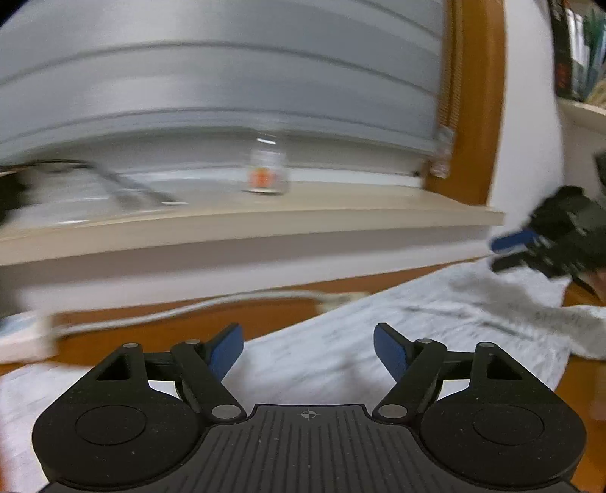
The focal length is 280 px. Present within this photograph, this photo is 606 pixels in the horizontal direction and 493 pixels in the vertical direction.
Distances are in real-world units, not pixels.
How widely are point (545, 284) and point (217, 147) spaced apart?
2.116ft

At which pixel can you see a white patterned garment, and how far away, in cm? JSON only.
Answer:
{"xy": [353, 347], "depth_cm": 25.3}

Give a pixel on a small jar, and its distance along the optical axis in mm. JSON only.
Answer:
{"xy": [264, 178], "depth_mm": 304}

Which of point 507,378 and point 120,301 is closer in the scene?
point 507,378

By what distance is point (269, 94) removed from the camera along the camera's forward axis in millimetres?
309

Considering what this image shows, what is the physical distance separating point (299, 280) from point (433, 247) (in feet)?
0.803

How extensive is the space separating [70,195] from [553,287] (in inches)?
32.18

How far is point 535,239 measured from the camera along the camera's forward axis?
207 millimetres

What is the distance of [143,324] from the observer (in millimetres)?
255

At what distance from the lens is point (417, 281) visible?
0.386 m

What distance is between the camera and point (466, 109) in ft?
1.232

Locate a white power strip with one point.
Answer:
(22, 333)

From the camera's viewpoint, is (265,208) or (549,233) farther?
(549,233)

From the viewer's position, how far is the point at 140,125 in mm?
257

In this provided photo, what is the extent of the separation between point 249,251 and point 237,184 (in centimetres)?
8.9

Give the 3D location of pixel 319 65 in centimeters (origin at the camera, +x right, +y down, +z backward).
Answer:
(1.3, -25.7, -31.5)

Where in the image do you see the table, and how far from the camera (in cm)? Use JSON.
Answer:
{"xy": [151, 333], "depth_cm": 24.8}

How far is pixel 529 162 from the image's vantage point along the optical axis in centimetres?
49.6

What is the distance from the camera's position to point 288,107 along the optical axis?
0.325 meters

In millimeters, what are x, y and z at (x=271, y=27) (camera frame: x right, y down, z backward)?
(-48, -292, -268)

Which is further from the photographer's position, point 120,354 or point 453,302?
point 453,302

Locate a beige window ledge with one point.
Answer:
(264, 216)
